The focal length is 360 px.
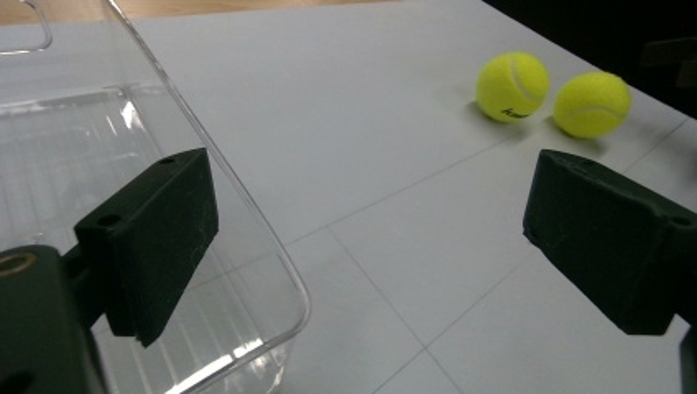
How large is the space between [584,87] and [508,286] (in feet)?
0.787

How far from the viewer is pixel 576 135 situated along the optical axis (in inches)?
14.64

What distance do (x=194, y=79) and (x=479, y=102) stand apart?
269 mm

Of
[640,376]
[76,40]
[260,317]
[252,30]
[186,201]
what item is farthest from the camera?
[252,30]

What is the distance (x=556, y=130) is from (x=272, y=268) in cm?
37.5

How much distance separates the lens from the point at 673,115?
1.586 feet

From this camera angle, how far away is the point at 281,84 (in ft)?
1.065

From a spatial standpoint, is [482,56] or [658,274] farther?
[482,56]

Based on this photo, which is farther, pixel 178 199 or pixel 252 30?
pixel 252 30

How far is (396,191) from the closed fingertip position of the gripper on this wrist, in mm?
160

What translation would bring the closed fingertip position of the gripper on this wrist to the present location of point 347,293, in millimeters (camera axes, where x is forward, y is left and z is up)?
(92, 5, -58)

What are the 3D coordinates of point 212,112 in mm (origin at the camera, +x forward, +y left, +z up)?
(277, 106, 66)

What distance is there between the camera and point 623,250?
66 mm

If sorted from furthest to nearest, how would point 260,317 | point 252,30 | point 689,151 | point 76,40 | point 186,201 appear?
1. point 689,151
2. point 252,30
3. point 76,40
4. point 260,317
5. point 186,201

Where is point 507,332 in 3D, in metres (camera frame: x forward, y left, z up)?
(0.207, -0.092, -0.079)

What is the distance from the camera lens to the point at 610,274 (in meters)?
0.069

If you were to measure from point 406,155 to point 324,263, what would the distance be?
0.130m

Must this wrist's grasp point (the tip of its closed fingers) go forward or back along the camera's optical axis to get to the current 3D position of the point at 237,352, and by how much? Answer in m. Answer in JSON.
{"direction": "forward", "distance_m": 0.056}

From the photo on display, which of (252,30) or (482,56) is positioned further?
(482,56)

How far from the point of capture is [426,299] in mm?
209

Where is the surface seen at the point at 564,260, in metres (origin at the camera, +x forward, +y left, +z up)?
(0.081, -0.049, -0.014)

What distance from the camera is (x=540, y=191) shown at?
0.291ft

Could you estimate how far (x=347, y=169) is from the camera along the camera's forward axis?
26.8 centimetres

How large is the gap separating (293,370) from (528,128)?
1.107 ft

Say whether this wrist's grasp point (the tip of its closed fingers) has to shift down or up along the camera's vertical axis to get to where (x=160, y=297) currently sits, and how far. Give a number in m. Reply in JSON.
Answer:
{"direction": "down", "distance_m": 0.025}

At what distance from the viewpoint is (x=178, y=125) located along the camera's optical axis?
17.7cm

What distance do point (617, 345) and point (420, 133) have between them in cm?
20.8
